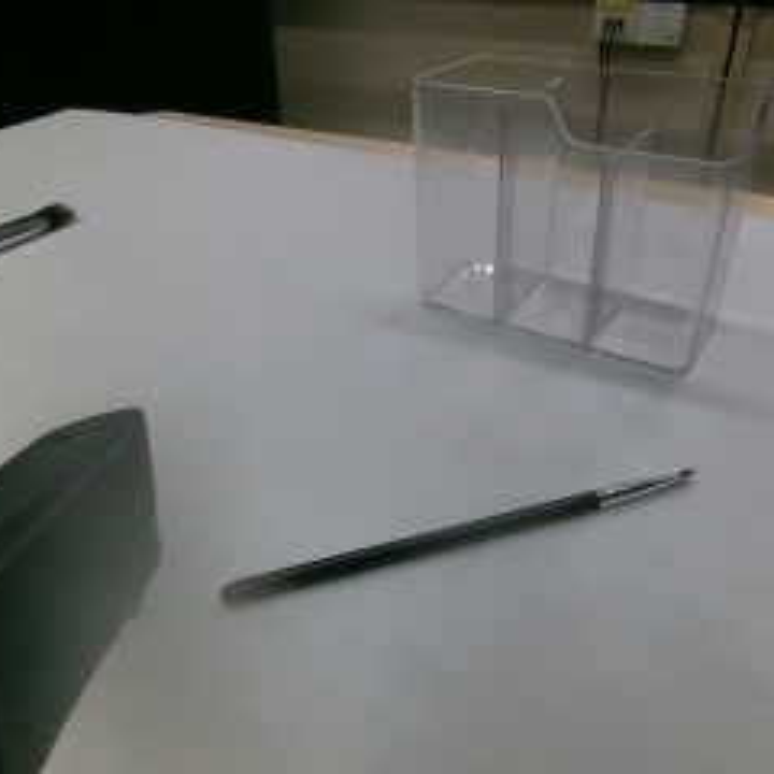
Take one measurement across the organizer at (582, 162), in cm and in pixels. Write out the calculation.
Physical span ≈ 11.5 cm
Edges: (568, 339), (593, 69)
Span in pixels = √((593 − 568)² + (339 − 69)²) = 271 px
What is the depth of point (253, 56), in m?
1.348
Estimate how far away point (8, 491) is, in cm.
6.7
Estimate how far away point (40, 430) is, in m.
0.261
